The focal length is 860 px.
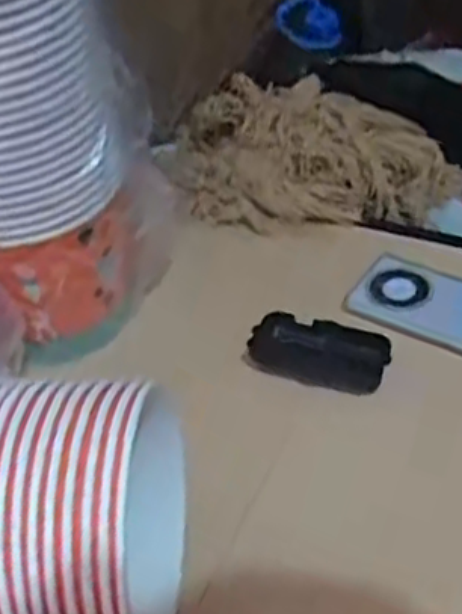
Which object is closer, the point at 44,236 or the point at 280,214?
the point at 44,236

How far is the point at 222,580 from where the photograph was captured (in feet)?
1.783

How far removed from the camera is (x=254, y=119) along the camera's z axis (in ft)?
2.765

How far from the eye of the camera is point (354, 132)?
2.711ft

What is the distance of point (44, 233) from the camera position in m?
0.625

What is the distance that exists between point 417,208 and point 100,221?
33.3 centimetres

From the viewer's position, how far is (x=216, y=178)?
0.812m

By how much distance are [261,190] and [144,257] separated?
14.5 cm

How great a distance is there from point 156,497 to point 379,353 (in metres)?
0.217

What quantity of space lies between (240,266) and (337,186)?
0.378 feet

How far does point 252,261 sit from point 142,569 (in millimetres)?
346

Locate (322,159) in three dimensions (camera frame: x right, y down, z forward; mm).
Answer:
(86, -135, 818)

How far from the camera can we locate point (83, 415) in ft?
1.635

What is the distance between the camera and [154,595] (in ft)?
1.771

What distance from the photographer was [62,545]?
0.509m

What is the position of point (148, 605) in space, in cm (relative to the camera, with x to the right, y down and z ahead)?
(-5.3, 19.0, 53.7)

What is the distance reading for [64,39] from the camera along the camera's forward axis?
1.813ft

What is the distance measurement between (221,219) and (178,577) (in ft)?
1.220

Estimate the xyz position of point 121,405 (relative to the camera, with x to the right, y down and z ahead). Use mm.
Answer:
(-62, 56, 496)
